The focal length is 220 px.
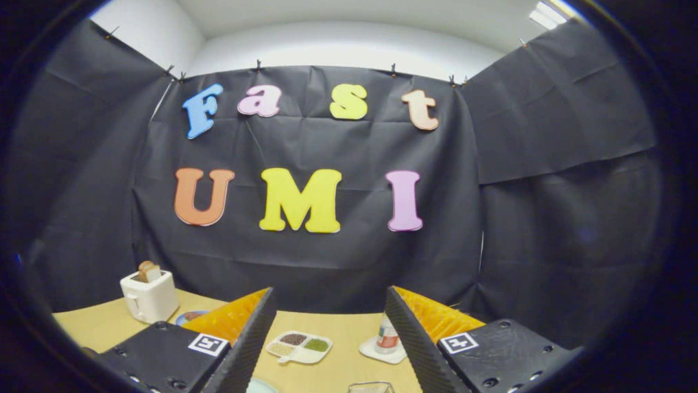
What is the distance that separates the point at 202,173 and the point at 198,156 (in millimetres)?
114

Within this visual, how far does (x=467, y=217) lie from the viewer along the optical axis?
0.96 meters

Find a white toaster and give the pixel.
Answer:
[149,295]

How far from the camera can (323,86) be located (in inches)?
41.45

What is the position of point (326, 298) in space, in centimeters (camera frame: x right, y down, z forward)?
(-9.5, 51.4, 87.0)

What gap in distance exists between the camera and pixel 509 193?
811 millimetres

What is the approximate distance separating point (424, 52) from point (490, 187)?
1.22 metres

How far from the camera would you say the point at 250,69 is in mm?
1018

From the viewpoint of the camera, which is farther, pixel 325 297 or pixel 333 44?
pixel 333 44

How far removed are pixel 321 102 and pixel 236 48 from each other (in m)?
1.00

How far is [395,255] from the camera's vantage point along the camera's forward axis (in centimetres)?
94.5

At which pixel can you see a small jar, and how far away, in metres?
[387, 334], 0.444 metres

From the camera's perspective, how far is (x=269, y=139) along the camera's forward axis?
0.95 meters

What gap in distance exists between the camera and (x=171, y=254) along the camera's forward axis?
765mm

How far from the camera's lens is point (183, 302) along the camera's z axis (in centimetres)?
57.5

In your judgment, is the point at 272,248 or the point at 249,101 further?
the point at 249,101

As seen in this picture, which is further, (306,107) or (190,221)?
(306,107)

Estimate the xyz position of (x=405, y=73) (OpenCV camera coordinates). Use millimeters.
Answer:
(363, -869, 1137)

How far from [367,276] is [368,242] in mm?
175
